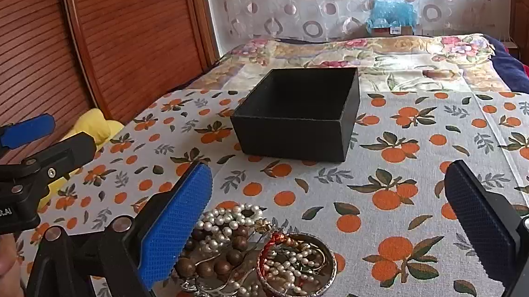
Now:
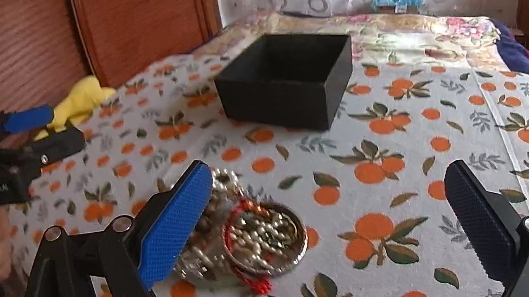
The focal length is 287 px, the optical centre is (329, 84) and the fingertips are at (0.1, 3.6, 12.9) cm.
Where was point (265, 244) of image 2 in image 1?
[297, 272]
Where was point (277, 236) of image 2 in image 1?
[308, 264]
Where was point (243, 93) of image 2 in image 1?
[259, 129]
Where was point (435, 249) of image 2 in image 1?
[452, 264]
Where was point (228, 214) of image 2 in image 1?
[261, 247]
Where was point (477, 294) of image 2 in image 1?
out of view
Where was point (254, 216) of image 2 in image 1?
[284, 247]
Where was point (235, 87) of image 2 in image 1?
[250, 124]
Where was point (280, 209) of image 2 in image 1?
[308, 238]
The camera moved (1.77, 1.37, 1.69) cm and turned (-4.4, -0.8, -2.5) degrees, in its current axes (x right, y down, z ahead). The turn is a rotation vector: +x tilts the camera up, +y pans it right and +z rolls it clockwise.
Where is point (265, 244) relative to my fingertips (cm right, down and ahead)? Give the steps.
In image 1: (297, 272)
Lens distortion: too large to triangulate
Estimated depth ≈ 17.4 cm
Right of the camera ≈ -4.4 cm
Down from the camera ≈ 11.2 cm
From the fingertips = (right, down, depth) - fingertips = (-4.4, 11.2, 17.4) - (0.1, 3.6, 12.9) = (-4.5, 7.6, 4.5) cm
Between the fingers? no
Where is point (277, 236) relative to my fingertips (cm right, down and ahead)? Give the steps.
In image 1: (308, 264)
Lens distortion: significant, but it mostly cancels in the depth
Corrected for the turn = (308, 264) rotated by (4.4, 0.8, 2.5) degrees = (306, 234)
Disparity in x = 306 - 277 = 29 px
Pixels from centre = 306 - 329 = -23 px
Depth = (focal length × move right - pixels from centre × move ahead) / disparity = (287 × 1.77 - (-23) × 1.69) / 29 = (507.99 - (-38.87)) / 29 = 546.86 / 29 = 18.9 cm
Right of the camera ≈ -3.8 cm
Down from the camera ≈ 11.3 cm
From the fingertips = (right, down, depth) - fingertips = (-3.8, 11.3, 18.9) - (0.1, 3.6, 12.9) = (-3.9, 7.7, 6.0) cm
Between the fingers? no
